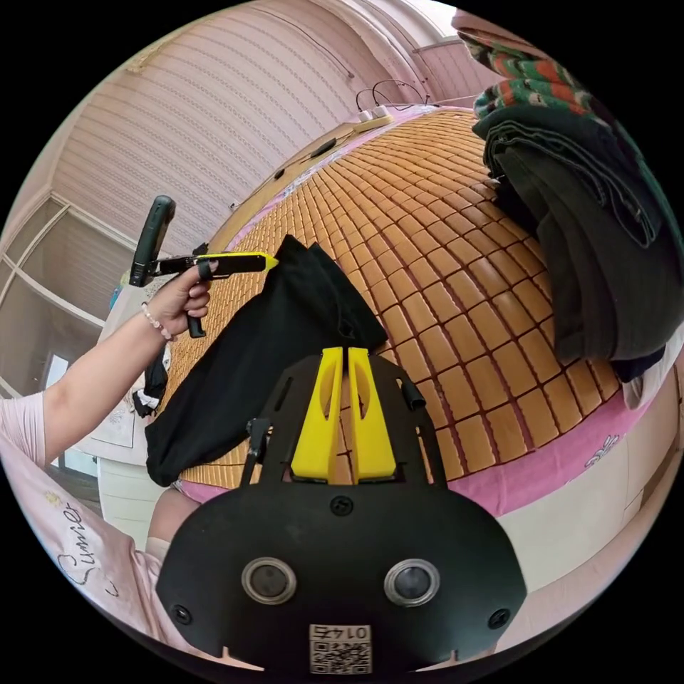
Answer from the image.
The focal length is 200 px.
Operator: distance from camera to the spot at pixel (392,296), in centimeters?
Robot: The depth is 19.3 cm.
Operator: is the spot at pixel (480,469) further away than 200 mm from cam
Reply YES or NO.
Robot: NO
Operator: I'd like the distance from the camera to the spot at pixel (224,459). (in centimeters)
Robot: About 26.3 cm.
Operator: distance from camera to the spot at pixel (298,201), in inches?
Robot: Depth: 18.9 in.
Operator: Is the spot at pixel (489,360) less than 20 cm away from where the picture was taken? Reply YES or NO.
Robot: YES
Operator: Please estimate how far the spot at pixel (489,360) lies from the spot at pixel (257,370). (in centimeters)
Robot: Around 27.3 cm.
